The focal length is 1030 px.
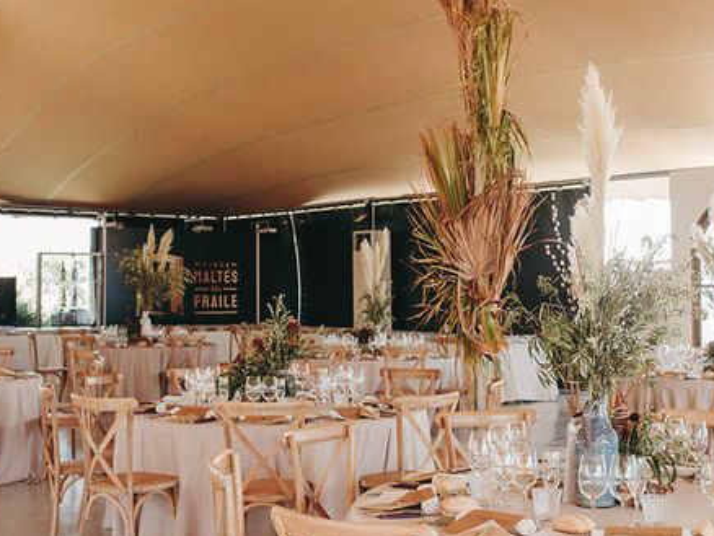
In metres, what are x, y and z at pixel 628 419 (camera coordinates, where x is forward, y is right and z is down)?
(3.68, 0.98, 0.55)

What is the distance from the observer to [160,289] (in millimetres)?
13493

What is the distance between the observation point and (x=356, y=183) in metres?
17.3

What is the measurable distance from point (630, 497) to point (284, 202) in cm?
1621

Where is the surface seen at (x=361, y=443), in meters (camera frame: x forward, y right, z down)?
(6.14, 0.03, 1.05)

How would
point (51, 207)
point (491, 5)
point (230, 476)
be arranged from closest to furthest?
point (230, 476) → point (491, 5) → point (51, 207)

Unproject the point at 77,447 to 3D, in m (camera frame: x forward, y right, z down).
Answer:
(10.63, -2.83, 1.82)

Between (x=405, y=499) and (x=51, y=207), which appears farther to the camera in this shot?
(x=51, y=207)

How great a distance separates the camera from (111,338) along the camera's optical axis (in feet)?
43.8

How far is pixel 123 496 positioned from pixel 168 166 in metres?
11.5

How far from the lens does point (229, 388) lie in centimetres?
668

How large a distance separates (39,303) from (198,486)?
44.4 ft

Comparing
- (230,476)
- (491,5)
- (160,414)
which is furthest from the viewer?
(160,414)

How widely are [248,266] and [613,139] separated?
16706 millimetres

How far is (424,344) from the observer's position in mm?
11842

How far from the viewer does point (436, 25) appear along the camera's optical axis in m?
10.7

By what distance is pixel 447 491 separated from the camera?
3.74 meters

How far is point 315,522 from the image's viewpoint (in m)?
2.69

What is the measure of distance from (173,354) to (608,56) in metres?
6.25

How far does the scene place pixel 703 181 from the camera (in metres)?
12.8

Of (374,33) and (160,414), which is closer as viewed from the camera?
(160,414)

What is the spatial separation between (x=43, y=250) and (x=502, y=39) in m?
15.3

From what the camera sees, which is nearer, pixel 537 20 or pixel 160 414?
pixel 160 414
